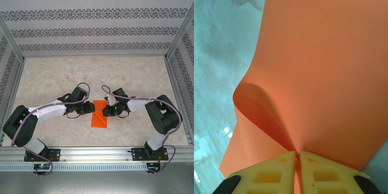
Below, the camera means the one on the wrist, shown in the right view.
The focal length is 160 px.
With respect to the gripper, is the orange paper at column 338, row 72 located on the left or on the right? right
